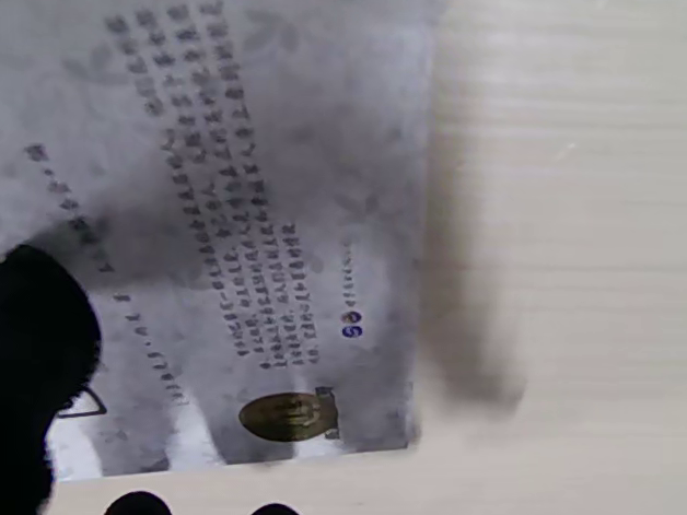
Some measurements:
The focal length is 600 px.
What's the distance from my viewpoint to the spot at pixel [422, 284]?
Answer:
5.1 in
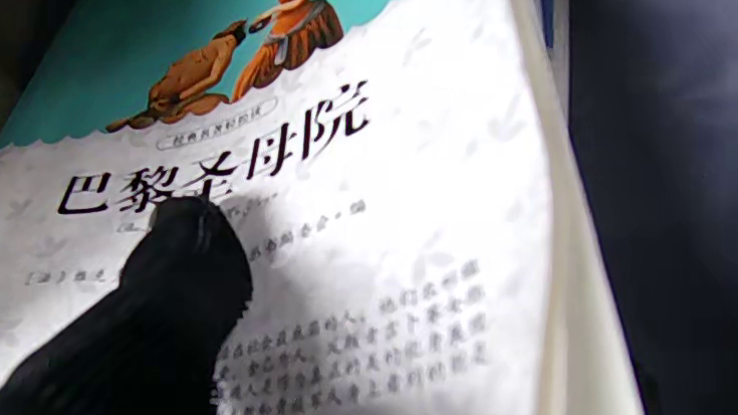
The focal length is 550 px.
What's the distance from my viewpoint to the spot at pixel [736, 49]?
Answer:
6.6 in
